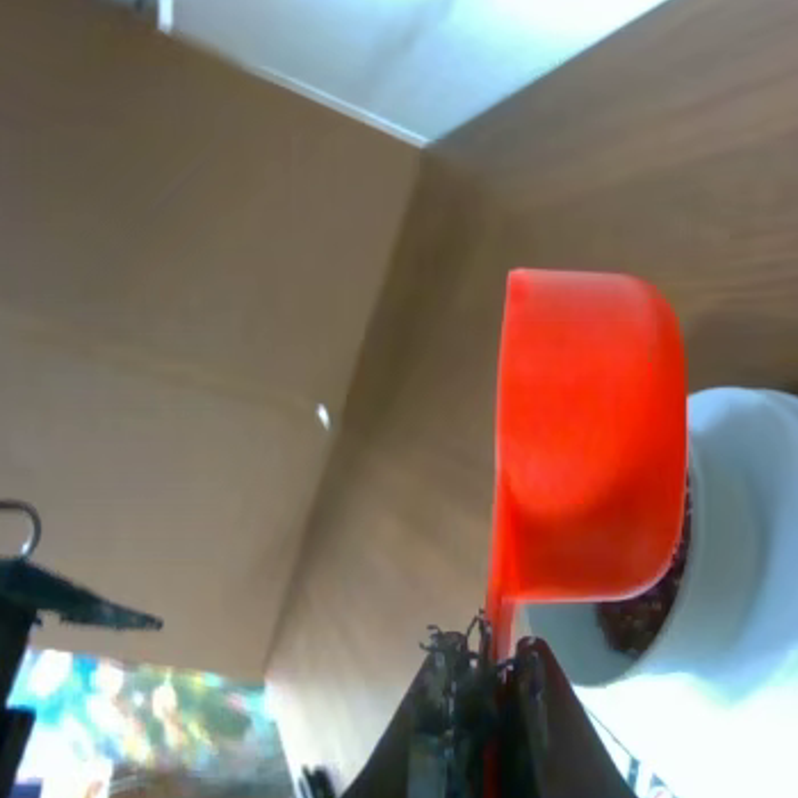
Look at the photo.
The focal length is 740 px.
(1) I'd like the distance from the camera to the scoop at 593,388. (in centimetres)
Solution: It's roughly 10.7 cm from the lens.
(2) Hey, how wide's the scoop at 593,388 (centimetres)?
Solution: Probably around 2.7 cm.
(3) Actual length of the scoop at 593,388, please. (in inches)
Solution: My estimate is 2.0 in.
